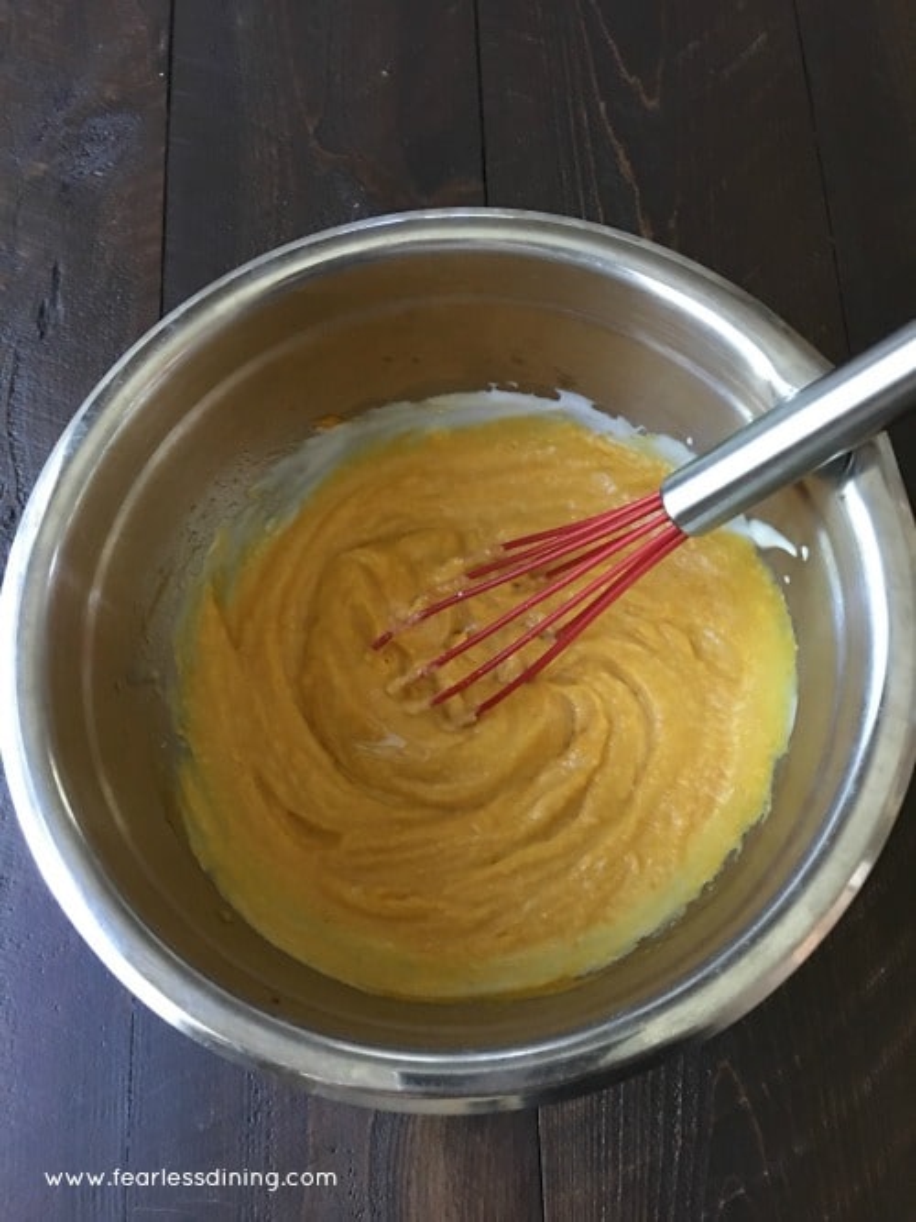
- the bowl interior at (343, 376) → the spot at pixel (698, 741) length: 131 mm.
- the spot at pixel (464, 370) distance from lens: 475 mm.
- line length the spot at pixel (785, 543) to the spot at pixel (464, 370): 96 mm.
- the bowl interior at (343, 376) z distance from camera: 468 mm.
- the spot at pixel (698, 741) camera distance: 457 mm.
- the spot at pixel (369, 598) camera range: 475 mm.
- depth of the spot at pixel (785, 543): 449 mm.
